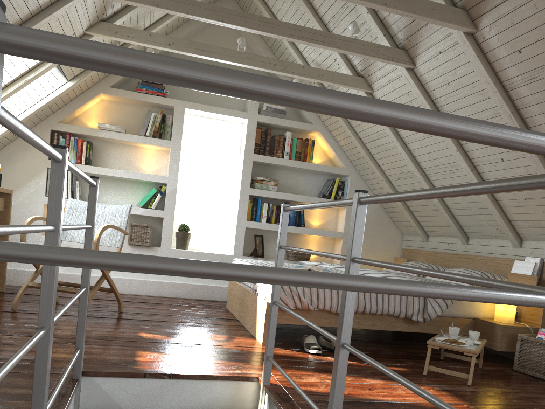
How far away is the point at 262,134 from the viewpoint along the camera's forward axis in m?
4.78

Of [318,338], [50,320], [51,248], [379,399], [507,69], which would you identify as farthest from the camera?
[318,338]

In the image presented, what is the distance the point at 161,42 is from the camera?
343 cm

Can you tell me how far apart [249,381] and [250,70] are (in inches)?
140

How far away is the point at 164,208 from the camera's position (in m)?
4.55

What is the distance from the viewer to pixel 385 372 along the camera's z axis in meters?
1.08

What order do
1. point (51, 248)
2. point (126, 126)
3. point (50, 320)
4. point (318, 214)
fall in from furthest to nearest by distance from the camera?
point (318, 214) → point (126, 126) → point (50, 320) → point (51, 248)

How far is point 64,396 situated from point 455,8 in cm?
261

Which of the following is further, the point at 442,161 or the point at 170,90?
the point at 170,90

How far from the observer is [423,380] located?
7.93ft

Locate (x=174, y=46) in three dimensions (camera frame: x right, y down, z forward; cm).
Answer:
(-68, -108, 345)

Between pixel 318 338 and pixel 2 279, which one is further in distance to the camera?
pixel 2 279

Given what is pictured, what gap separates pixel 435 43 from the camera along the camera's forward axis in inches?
117

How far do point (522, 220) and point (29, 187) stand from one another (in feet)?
13.1

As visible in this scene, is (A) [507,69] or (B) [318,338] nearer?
(A) [507,69]

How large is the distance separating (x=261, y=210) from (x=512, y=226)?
89.4 inches

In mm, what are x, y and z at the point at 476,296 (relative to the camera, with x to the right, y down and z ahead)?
(216, 97, 493)

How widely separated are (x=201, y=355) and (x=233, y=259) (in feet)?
5.81

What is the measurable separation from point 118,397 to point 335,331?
194 centimetres

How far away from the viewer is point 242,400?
7.04ft

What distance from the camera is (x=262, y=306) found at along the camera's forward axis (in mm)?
2921

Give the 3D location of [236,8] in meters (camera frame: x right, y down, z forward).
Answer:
(-0.34, -1.83, 4.74)

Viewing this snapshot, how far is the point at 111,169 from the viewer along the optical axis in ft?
14.4
